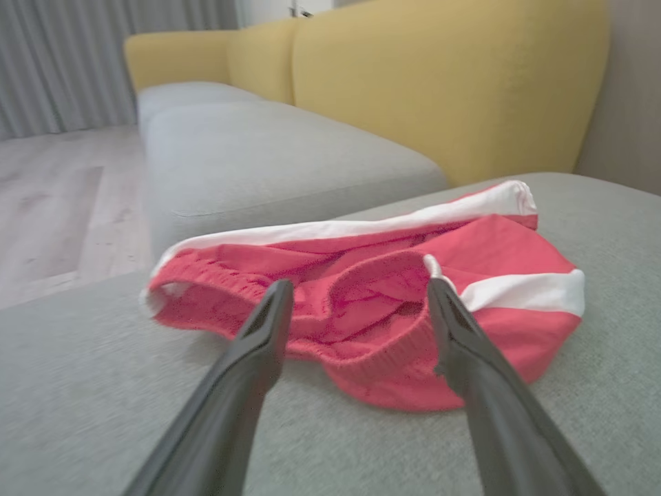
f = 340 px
measured depth of the spot at pixel (51, 391): 19 centimetres.
the spot at pixel (283, 268) distance from lens: 21 centimetres.
the spot at pixel (134, 140) distance from viewpoint: 250 centimetres.
the spot at pixel (381, 364) z distance from camera: 15 centimetres.
nearer of the spot at pixel (362, 101) and the spot at pixel (250, 82): The spot at pixel (362, 101).
the spot at pixel (159, 191) → the spot at pixel (51, 391) length: 48 centimetres.
the spot at pixel (283, 268) / the spot at pixel (134, 140) distance: 276 centimetres.
